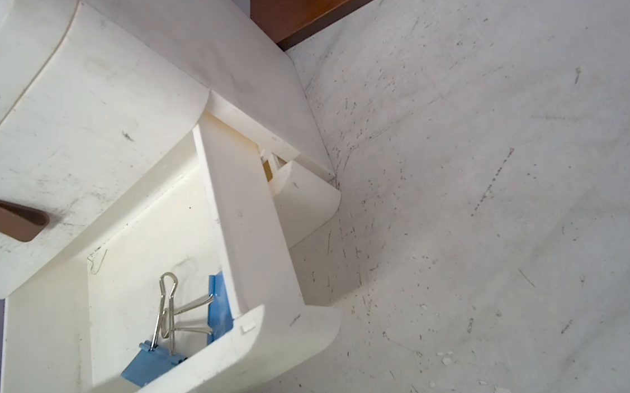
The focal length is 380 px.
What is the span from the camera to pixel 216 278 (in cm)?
27.2

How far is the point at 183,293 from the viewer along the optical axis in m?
0.298

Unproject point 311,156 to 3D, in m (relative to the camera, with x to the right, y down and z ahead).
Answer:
(-0.003, -0.032, 0.323)

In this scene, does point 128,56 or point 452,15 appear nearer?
point 128,56

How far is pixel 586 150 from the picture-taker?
0.249m

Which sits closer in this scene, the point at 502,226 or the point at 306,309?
the point at 306,309

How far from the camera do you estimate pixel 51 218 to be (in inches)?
9.82

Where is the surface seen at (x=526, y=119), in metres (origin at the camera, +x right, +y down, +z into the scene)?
(0.155, -0.053, 0.276)

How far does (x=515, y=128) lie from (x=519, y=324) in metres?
0.130

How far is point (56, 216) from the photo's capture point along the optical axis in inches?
9.78

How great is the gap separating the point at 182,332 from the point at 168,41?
0.634 feet

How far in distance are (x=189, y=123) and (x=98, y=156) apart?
56 millimetres

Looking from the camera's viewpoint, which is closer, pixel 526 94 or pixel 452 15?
pixel 526 94

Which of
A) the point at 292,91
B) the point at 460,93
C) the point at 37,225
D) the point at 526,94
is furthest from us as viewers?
the point at 292,91

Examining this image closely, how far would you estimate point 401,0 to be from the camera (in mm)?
372

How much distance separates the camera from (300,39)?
430 mm

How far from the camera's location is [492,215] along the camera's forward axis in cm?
26.9

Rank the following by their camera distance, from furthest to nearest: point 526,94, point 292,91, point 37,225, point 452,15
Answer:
1. point 292,91
2. point 452,15
3. point 526,94
4. point 37,225

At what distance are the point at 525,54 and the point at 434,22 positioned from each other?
89 mm

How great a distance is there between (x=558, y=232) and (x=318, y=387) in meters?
0.207

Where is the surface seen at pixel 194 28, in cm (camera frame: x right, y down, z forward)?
(-8.1, -10.5, 25.6)

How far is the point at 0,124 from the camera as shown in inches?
7.39

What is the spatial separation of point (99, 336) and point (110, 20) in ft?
0.903
